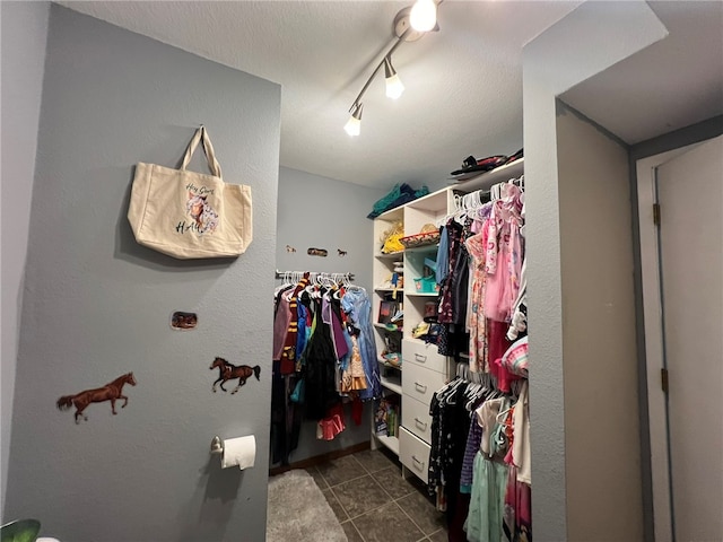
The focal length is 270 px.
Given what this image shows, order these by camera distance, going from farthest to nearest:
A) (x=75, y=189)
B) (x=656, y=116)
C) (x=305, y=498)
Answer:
(x=305, y=498) → (x=656, y=116) → (x=75, y=189)

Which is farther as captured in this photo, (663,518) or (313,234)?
(313,234)

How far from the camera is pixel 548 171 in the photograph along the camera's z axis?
0.92m

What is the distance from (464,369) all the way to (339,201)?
168 centimetres

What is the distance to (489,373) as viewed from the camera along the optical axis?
1.39 meters

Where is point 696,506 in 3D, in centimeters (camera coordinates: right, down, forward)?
(124, 87, 100)

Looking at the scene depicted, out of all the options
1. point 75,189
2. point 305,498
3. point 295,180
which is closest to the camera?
point 75,189

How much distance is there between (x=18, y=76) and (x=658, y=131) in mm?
2175

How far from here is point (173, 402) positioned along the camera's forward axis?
0.99 m

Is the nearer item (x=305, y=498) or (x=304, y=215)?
(x=305, y=498)

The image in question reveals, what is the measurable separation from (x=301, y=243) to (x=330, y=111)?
3.52 feet

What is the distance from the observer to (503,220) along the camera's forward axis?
4.46 feet

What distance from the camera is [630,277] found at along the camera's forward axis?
1.18m

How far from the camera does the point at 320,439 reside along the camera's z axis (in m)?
2.25

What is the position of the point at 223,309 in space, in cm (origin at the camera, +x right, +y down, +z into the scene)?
(-55, 16, 108)

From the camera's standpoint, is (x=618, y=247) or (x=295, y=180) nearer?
(x=618, y=247)

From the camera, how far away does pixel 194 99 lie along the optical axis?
108 centimetres

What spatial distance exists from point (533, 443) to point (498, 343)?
1.48 feet

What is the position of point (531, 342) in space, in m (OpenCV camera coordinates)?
(0.60, 0.25, 0.95)

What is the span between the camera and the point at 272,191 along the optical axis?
47.1 inches

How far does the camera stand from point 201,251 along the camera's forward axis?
1006mm

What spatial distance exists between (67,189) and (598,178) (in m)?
1.89

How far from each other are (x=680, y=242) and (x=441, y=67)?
1.19 metres
